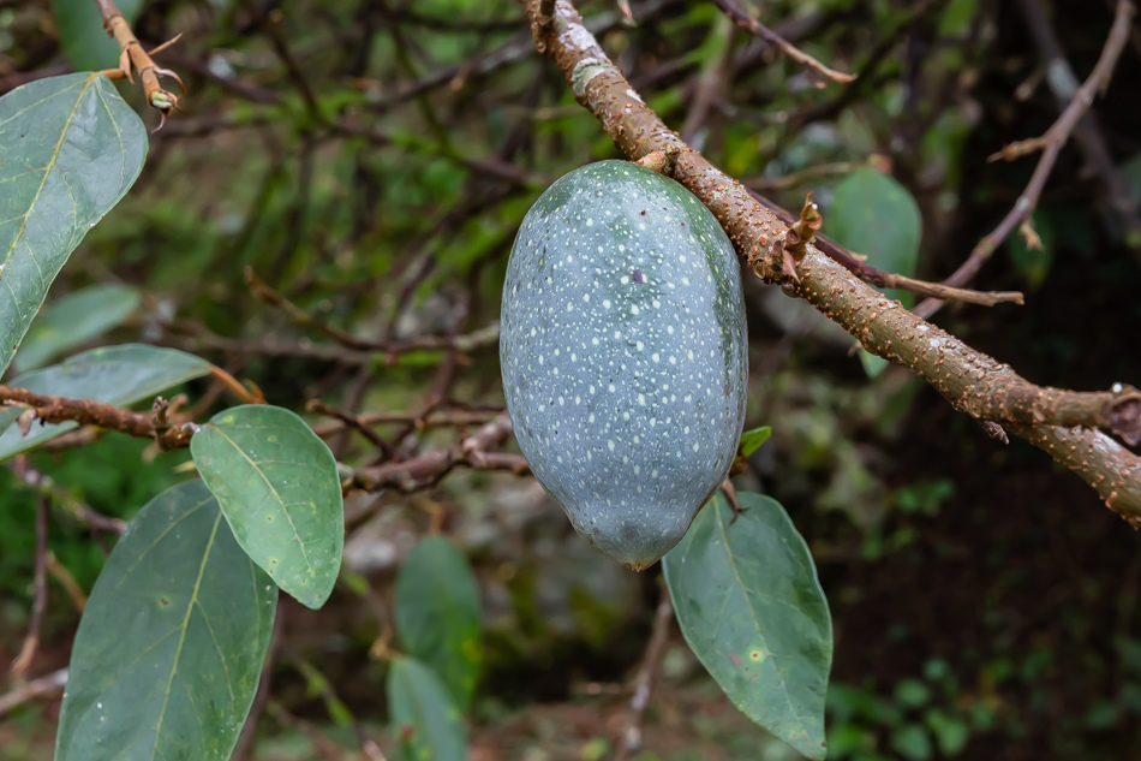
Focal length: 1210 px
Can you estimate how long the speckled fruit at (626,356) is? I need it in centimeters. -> 7.1 centimeters
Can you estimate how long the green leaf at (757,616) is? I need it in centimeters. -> 5.8 centimeters
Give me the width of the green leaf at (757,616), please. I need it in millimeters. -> 30 millimeters
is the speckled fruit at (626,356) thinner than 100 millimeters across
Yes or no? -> yes
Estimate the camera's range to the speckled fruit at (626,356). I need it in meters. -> 0.206 meters
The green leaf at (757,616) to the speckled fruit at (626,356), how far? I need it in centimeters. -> 7.8 centimeters
